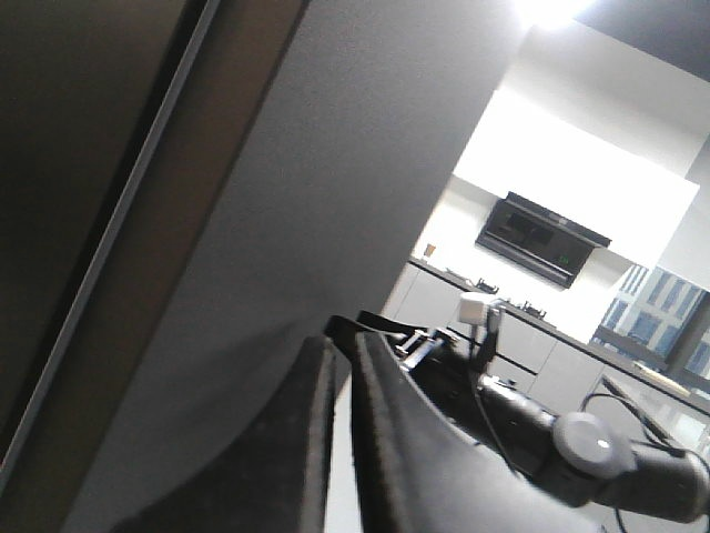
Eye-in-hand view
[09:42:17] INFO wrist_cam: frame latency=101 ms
depth from camera for the surface at x=219, y=482
Answer in m.
0.067
Which is further into the scene, the surface at x=174, y=503 or the surface at x=324, y=170?
surface at x=324, y=170
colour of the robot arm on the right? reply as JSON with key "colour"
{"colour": "black"}
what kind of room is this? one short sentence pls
It looks like a kitchen.
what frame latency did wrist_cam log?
101 ms
How far away does the fridge near x=333, y=166 sit from the point where this was shot, in m?
0.571
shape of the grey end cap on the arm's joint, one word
round
How far does the camera sit from the surface at x=295, y=370, in m?
0.097
